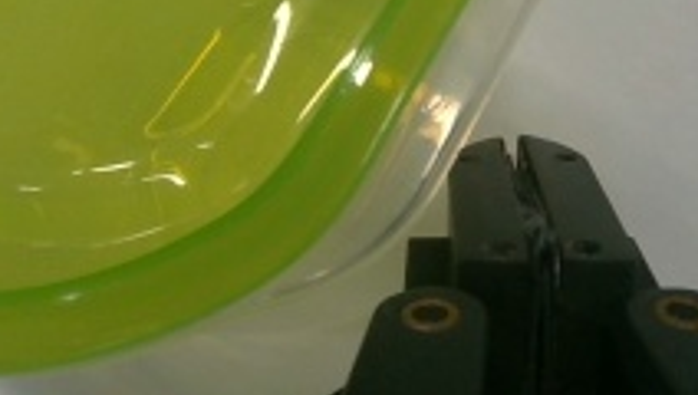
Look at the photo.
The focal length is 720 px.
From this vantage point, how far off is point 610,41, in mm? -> About 132 millimetres.
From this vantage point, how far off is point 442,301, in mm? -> About 76 millimetres.
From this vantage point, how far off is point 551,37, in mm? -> About 136 millimetres.
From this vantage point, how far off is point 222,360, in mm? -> About 134 millimetres.
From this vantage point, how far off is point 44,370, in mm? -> About 144 millimetres.
